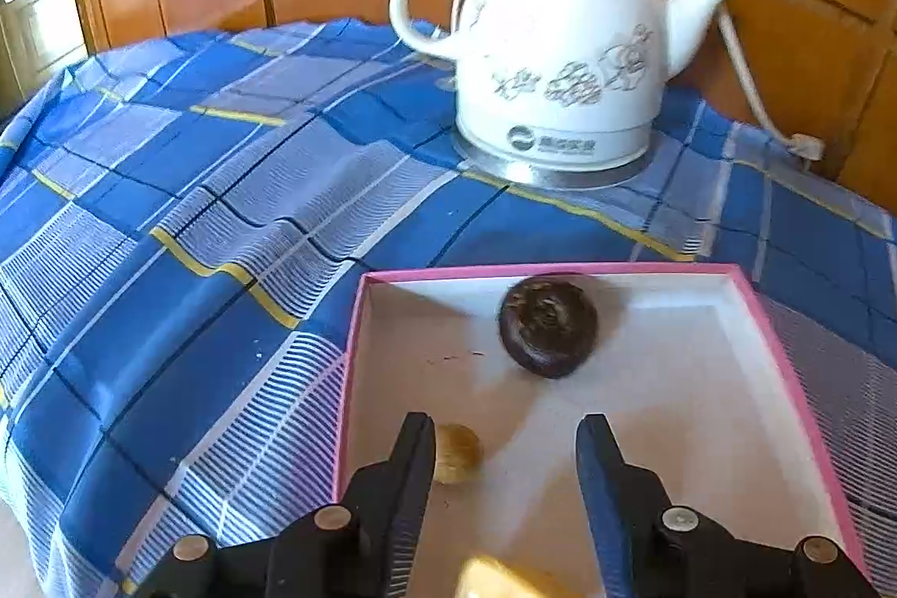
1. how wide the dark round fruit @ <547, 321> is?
44 mm.
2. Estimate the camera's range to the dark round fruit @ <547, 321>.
206 mm.
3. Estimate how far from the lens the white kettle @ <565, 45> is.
250 mm.
